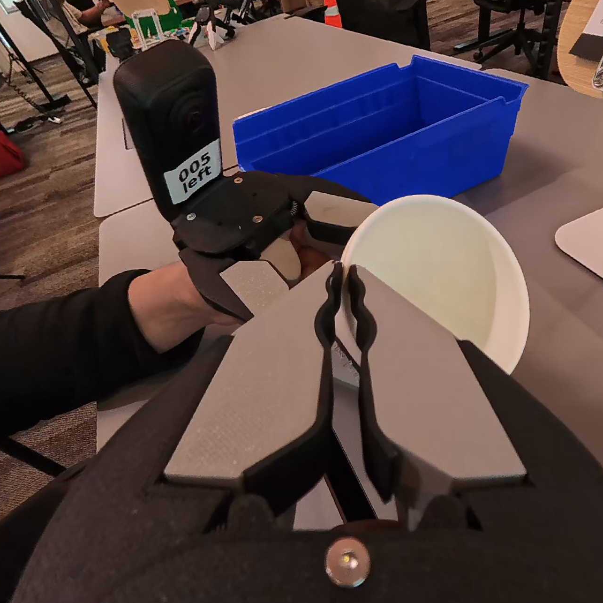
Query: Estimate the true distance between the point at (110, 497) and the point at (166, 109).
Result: 17.3 cm
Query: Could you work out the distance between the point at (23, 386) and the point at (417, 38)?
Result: 204.7 cm
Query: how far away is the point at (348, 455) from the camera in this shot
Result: 26.6 cm
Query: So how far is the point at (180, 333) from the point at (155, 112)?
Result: 19.4 cm
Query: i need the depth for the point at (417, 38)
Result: 171.6 cm
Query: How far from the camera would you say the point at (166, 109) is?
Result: 18.5 cm
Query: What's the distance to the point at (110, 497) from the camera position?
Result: 6.5 cm
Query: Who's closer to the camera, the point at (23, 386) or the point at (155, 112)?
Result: The point at (155, 112)
